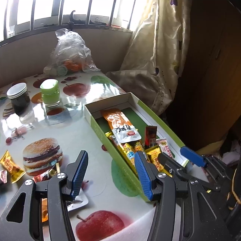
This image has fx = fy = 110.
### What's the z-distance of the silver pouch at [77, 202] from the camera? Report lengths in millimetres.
144 mm.

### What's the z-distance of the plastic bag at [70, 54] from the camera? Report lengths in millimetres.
351 mm.

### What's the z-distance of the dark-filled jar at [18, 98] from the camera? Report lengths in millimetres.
221 mm.

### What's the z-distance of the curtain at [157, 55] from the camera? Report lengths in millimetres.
515 mm.

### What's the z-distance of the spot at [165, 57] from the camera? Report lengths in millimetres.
525 mm.

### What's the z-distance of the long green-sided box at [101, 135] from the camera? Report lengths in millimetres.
224 mm.

